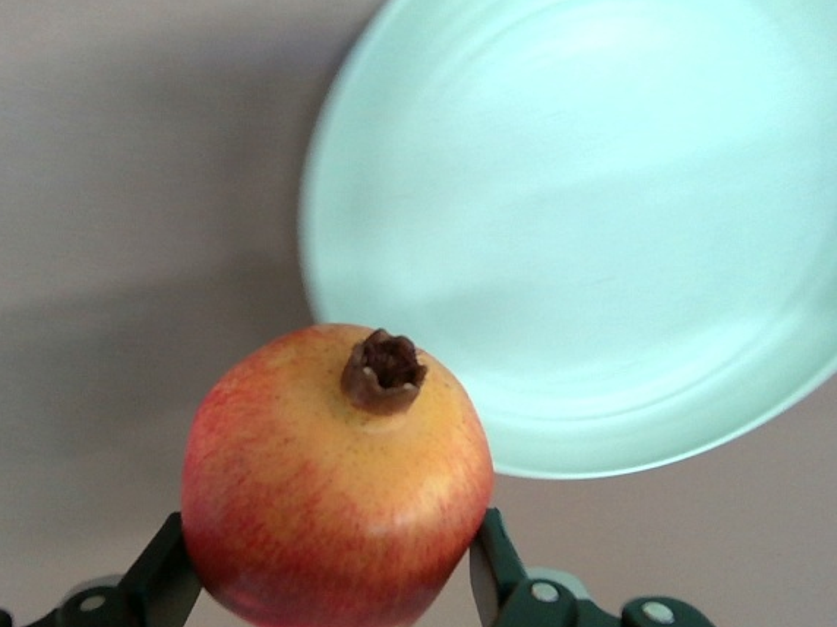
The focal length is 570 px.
Operator: Tell me if the fruit @ (337, 485) would slide into a 5.4 inches opening without touching the sides. Write 1 for yes and 0 for no.
Robot: 1
